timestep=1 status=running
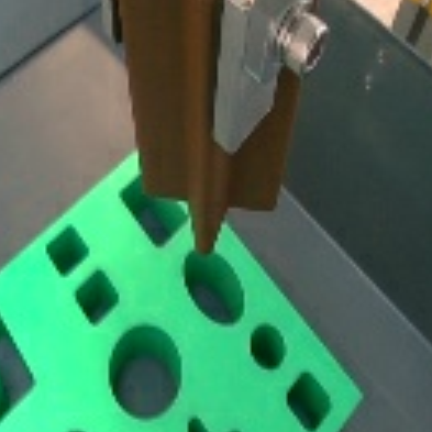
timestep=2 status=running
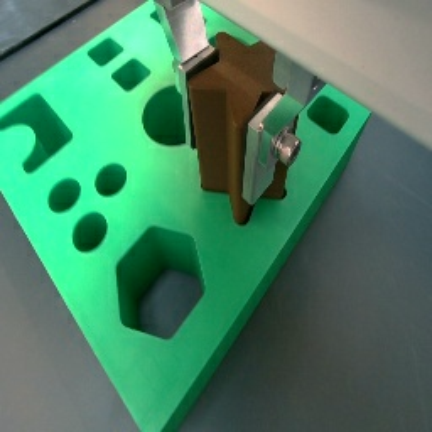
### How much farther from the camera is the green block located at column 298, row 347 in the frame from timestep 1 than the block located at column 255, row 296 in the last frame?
24.2 centimeters.

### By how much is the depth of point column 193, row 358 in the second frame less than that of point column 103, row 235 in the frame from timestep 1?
28.2 centimeters.

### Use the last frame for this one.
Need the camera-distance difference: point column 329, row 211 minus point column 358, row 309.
3.3 centimeters.

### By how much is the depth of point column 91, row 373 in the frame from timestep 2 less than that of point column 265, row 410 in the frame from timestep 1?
19.9 centimeters.

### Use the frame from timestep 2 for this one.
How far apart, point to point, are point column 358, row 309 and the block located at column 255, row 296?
9.0 centimeters.

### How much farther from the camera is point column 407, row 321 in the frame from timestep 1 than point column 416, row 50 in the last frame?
41.5 centimeters.

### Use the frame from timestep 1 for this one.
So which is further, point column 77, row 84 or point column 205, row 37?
Point column 77, row 84.

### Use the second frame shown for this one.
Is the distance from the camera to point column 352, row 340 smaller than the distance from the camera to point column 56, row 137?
Yes.

